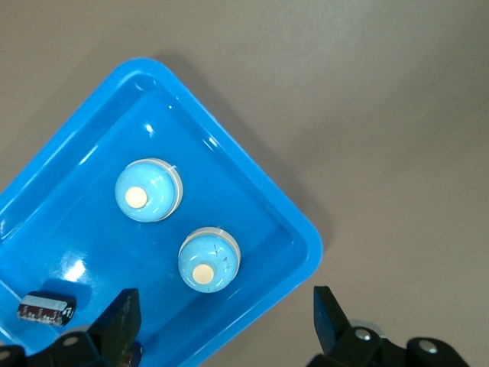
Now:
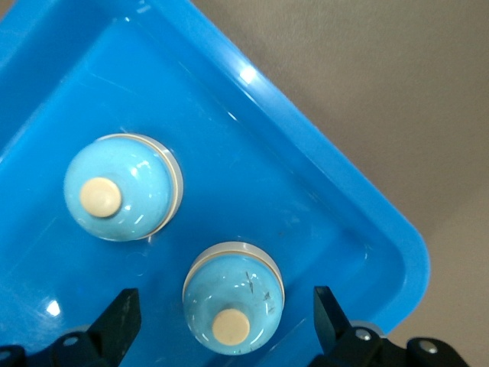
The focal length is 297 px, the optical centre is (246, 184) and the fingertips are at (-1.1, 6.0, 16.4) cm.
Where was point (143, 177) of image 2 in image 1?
[159, 186]
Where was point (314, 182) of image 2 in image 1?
[259, 196]
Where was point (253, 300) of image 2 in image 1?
[217, 260]
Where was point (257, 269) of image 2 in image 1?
[221, 243]
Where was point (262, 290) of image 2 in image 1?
[222, 256]
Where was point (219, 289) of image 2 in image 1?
[198, 253]
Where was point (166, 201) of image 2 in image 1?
[171, 200]
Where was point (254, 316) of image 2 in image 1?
[217, 270]
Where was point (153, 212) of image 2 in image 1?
[164, 207]
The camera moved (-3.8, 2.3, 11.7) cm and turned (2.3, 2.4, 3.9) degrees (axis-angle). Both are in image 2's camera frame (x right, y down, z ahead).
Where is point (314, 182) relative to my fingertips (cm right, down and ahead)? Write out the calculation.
In image 1: (259, 196)
Lens distortion: small
Corrected for the turn = (259, 196) rotated by (-2.3, -2.4, -3.9) degrees = (248, 207)
Shift in x = 248 − 314 = -66 px
Pixels from centre = 248 − 246 = 2 px
Depth = (focal length × move right − pixels from centre × move ahead) ÷ shift = (297 × (-3.8) − 2 × 11.7) ÷ (-66) = (-1128.6 − 23.4) ÷ (-66) = -1152 ÷ (-66) = 17.5 cm
Right of the camera = (x − centre x) × depth ÷ focal length = (314 − 246) × 17.5 ÷ 297 = 4.0 cm
Down from the camera = (y − centre y) × depth ÷ focal length = (182 − 184) × 17.5 ÷ 297 = -0.1 cm
From the fingertips = (right, down, depth) − fingertips = (4.0, -0.1, 17.5) − (-1.1, 6.0, 16.4) = (5.1, -6.1, 1.1) cm
If I closed now, would that point be between the fingertips? no
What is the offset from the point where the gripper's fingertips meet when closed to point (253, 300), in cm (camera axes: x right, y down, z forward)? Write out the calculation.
In image 1: (217, 260)
Lens distortion: small
Corrected for the turn = (217, 260) rotated by (-2.3, -2.4, -3.9) degrees = (210, 275)
Shift in x = 210 − 253 = -43 px
Pixels from centre = 210 − 246 = -36 px
Depth = (focal length × move right − pixels from centre × move ahead) ÷ shift = (297 × (-3.8) − (-36) × 11.7) ÷ (-43) = (-1128.6 − (-421.2)) ÷ (-43) = -707.4 ÷ (-43) = 16.5 cm
Right of the camera = (x − centre x) × depth ÷ focal length = (253 − 246) × 16.5 ÷ 297 = 0.4 cm
Down from the camera = (y − centre y) × depth ÷ focal length = (300 − 184) × 16.5 ÷ 297 = 6.4 cm
From the fingertips = (right, down, depth) − fingertips = (0.4, 6.4, 16.5) − (-1.1, 6.0, 16.4) = (1.5, 0.4, 0.1) cm
If I closed now, would that point be between the fingertips? yes
